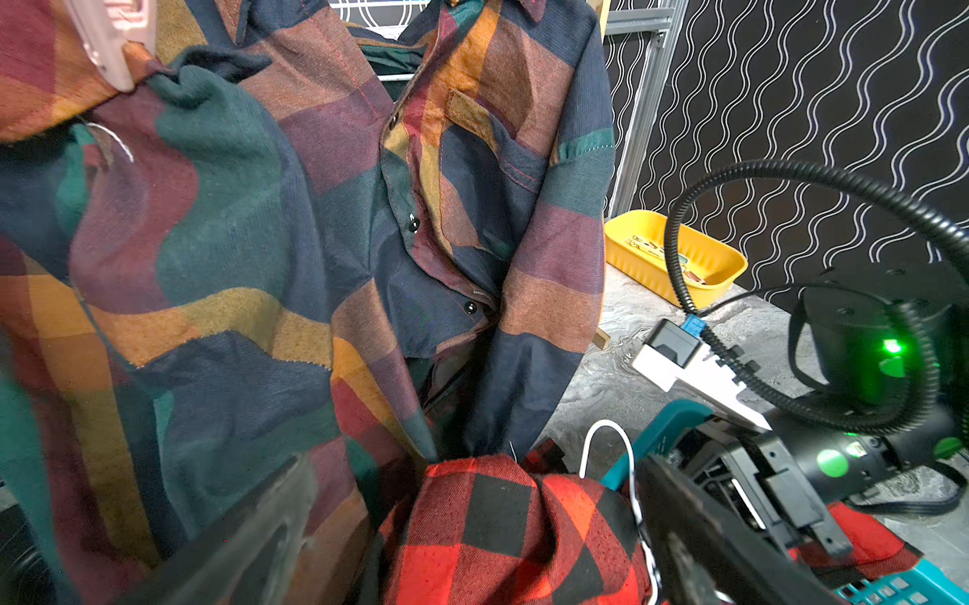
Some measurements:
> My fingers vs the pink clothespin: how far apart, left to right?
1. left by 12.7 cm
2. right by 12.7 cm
1. left by 12.7 cm
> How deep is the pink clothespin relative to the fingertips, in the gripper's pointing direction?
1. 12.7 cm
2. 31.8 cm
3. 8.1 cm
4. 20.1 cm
3. 8.1 cm
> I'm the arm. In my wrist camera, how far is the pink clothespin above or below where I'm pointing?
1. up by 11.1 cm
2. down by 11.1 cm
1. up by 11.1 cm
